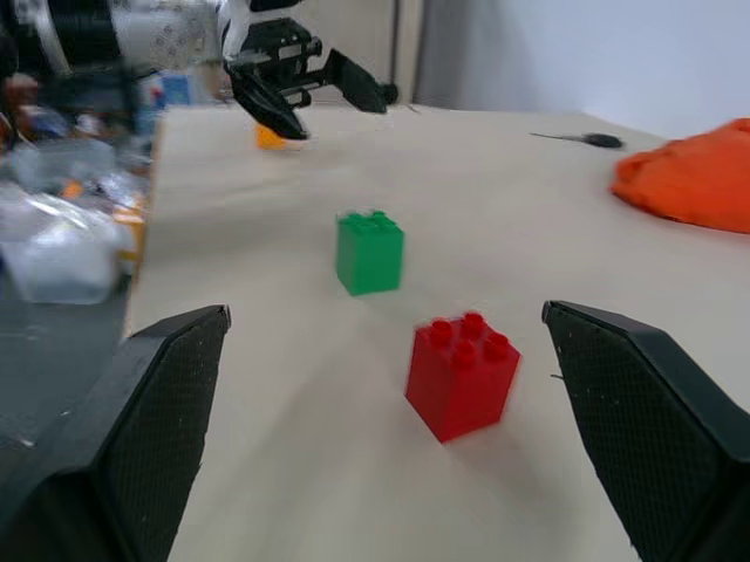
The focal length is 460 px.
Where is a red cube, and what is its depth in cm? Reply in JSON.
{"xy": [464, 363], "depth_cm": 16.5}
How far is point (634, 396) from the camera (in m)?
0.07
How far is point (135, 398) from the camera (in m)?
0.06
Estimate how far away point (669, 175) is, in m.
0.42
